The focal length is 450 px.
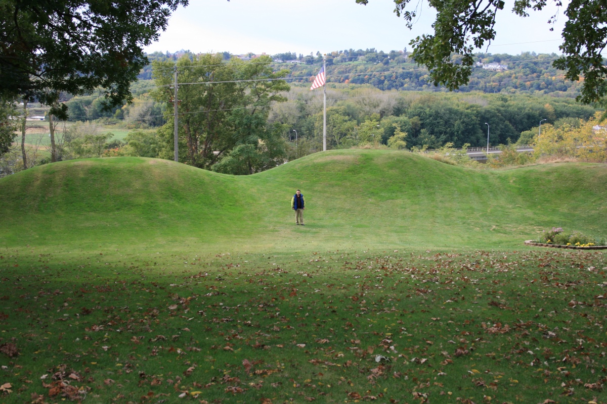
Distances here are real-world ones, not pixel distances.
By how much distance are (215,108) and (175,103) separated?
13.5 meters

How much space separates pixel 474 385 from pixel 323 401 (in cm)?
190

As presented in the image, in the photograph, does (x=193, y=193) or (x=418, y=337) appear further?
(x=193, y=193)

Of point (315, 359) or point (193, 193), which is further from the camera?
point (193, 193)

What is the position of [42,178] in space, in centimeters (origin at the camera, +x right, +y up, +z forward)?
(-1416, 128, 2464)

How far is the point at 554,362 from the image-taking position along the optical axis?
607 centimetres

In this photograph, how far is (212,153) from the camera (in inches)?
2098

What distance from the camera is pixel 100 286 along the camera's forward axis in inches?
393

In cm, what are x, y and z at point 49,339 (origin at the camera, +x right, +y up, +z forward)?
(-371, -200, 662)

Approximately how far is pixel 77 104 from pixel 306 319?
267ft

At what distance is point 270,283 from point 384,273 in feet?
9.53

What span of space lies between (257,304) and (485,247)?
12852 mm

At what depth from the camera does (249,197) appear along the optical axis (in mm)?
27328

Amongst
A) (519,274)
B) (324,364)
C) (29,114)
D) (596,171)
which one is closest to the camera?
(324,364)

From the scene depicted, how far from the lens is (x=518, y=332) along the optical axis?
278 inches

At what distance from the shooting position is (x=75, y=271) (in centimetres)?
1188

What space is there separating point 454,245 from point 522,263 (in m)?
7.01

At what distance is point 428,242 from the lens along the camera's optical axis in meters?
19.6

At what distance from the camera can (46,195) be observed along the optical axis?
23266 millimetres

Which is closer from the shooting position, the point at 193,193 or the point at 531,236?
the point at 531,236

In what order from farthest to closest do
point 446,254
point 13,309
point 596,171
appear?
1. point 596,171
2. point 446,254
3. point 13,309

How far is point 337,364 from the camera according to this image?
615cm

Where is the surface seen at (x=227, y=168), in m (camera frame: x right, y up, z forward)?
(-7.78, 3.41, 46.72)
